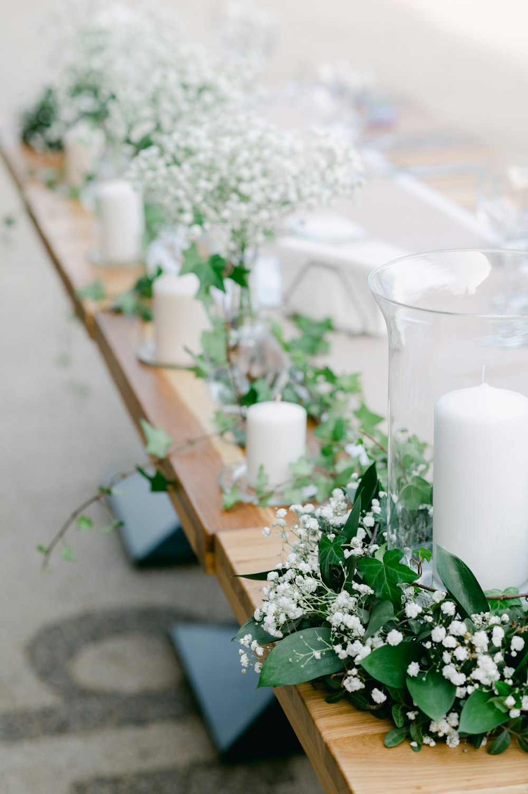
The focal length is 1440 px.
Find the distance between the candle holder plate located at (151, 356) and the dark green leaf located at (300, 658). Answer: 0.70 m
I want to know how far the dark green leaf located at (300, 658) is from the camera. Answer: 1.10 m
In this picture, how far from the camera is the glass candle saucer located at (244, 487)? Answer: 1.43 m
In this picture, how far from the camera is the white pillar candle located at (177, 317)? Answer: 1.68 m
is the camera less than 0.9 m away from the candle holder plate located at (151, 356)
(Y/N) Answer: N
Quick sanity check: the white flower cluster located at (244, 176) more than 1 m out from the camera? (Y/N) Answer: Y
